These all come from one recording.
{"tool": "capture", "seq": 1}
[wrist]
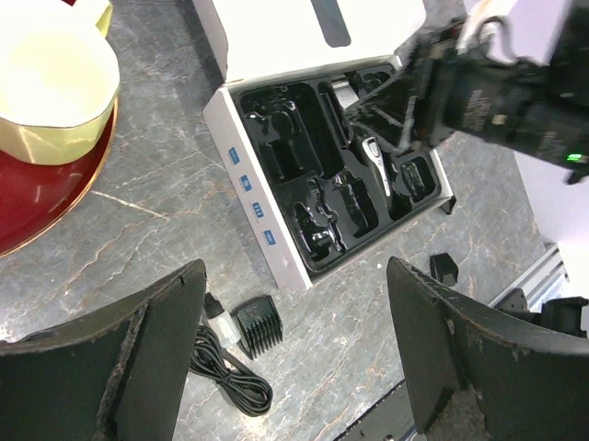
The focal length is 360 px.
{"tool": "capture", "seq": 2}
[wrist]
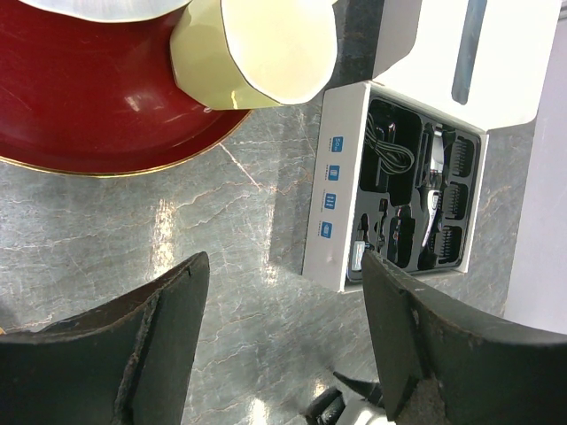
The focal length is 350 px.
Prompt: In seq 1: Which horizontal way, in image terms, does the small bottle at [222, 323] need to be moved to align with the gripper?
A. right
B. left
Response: A

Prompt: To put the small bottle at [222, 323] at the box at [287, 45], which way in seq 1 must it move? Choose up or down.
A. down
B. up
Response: B

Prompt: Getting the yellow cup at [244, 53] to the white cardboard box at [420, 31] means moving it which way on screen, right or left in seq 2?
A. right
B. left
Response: A

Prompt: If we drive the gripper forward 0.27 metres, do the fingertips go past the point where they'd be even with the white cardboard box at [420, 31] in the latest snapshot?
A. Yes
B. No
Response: A

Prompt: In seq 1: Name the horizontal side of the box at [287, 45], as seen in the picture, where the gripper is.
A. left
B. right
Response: B

